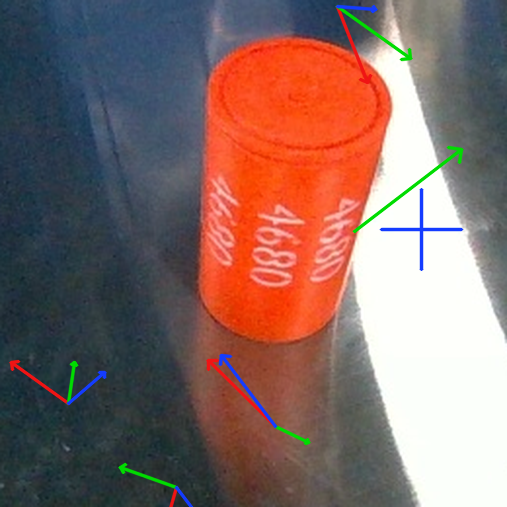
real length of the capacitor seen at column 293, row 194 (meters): 0.094
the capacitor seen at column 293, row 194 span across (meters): 0.044
